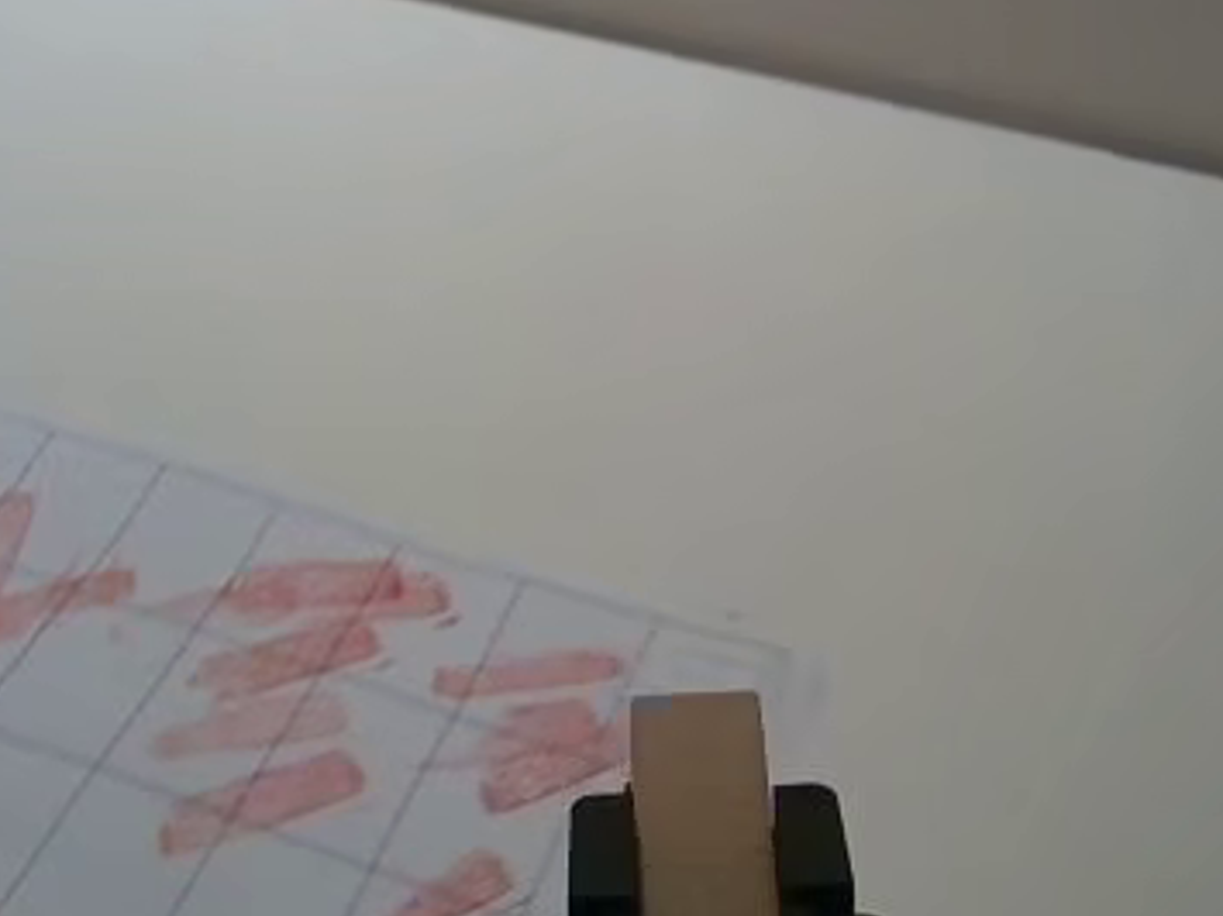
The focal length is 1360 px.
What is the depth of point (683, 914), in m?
0.157
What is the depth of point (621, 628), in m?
0.316
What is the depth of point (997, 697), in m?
0.305
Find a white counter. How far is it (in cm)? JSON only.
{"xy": [1018, 411], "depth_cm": 35.4}
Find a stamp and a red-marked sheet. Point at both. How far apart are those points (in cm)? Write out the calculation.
Stamp: at (701, 890), depth ≈ 15.8 cm
Red-marked sheet: at (87, 693), depth ≈ 30.9 cm
Offset across the image ≈ 13.7 cm
Depth offset = 30.9 - 15.8 = 15.1 cm
Straight-line distance = √(offset across the image² + depth offset²) = √(13.7² + 15.1²) = 20.4 cm
